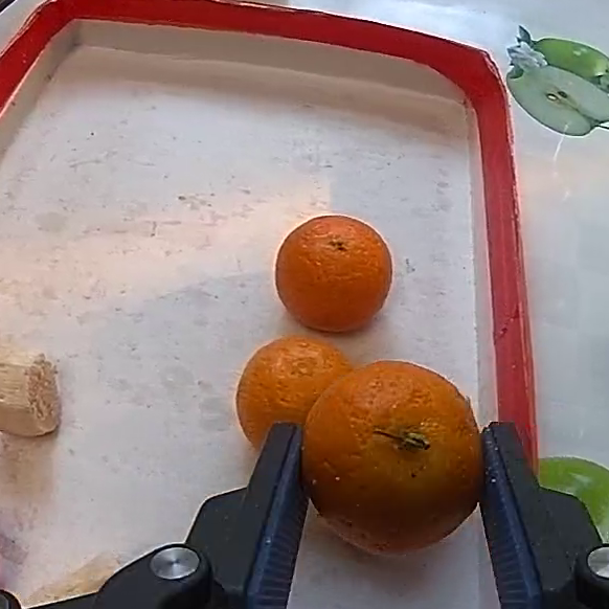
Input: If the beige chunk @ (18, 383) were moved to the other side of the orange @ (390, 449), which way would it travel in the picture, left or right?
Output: right
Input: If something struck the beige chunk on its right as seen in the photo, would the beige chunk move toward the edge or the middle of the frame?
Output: the edge
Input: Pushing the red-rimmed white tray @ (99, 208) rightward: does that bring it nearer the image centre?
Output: yes
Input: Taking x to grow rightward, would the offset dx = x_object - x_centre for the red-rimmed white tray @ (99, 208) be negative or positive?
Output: negative
